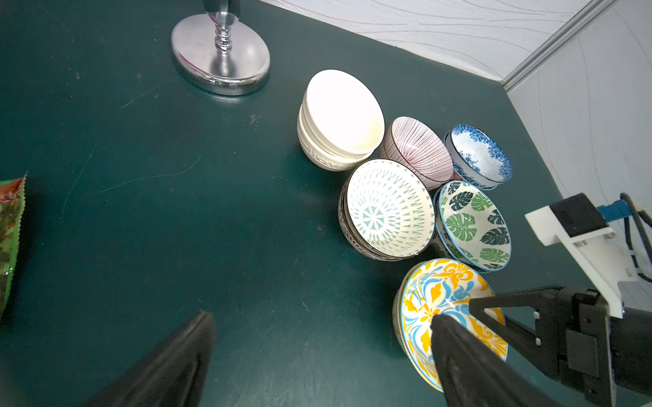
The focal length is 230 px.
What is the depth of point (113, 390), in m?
0.061
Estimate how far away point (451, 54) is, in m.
0.615
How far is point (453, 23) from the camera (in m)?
0.552
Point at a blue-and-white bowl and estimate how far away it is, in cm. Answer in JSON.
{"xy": [481, 161], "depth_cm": 40.5}
